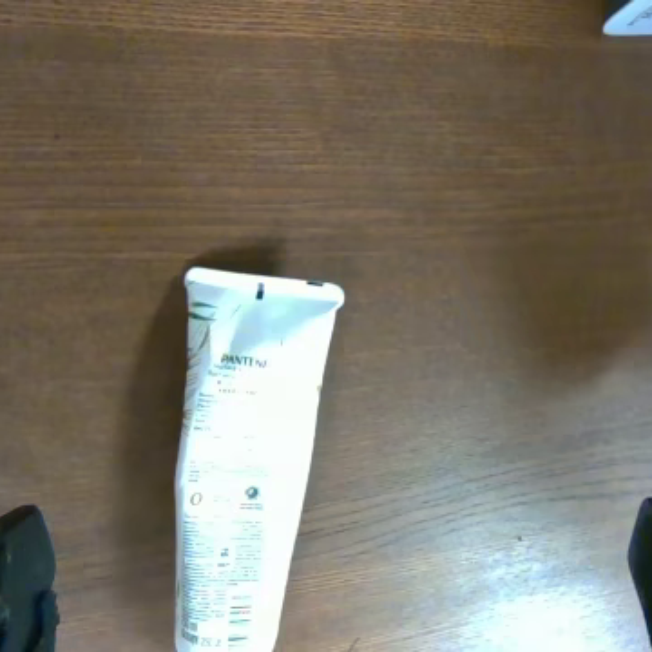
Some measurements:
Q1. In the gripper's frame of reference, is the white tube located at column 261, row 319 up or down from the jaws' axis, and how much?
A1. 4.3 centimeters down

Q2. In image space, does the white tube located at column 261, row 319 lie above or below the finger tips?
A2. Above

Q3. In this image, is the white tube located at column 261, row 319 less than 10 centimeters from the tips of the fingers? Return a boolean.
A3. False

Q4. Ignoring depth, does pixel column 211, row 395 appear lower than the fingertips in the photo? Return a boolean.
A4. False

